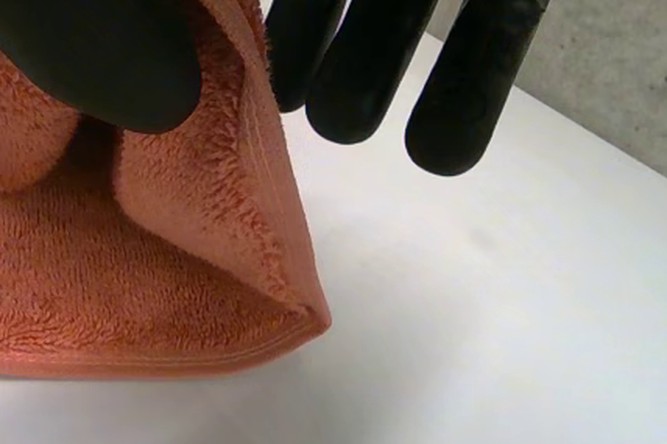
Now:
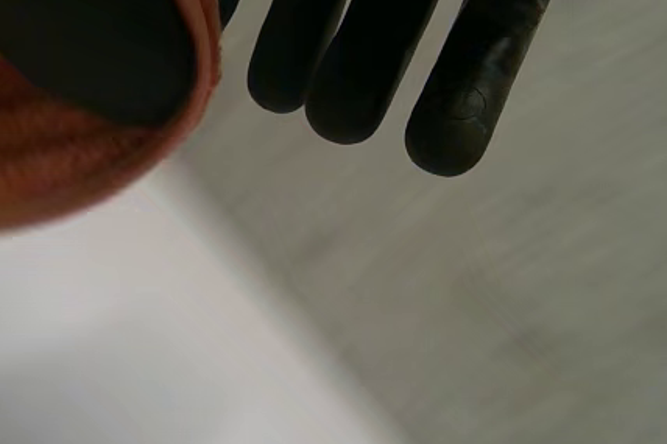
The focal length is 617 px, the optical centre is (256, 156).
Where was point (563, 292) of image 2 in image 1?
out of view
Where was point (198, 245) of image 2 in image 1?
[543, 112]
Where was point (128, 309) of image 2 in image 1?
[526, 159]
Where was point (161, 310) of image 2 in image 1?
[551, 160]
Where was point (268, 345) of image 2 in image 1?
[655, 187]
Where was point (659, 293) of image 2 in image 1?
out of view
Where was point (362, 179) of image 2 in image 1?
out of view
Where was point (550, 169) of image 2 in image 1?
out of view
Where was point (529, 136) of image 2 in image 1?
out of view
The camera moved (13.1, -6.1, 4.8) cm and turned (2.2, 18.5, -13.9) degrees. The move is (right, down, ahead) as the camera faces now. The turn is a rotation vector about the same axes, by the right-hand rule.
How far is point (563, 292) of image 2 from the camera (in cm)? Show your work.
Same point in image 1: out of view, so can't triangulate
Depth ≈ 50.8 cm
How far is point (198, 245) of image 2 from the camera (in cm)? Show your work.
Same point in image 1: (543, 112)
Lens distortion: small
Corrected for the turn = (543, 112) rotated by (-2.2, -18.5, 13.9) degrees = (327, 180)
Disparity in x = 327 − 198 = 129 px
Pixels from centre = 327 − 256 = 71 px
Depth = (focal length × move right − pixels from centre × move ahead) / disparity = (617 × 13.1 − 71 × 4.8) / 129 = (8082.7 − 340.8) / 129 = 7741.9 / 129 = 60.0 cm
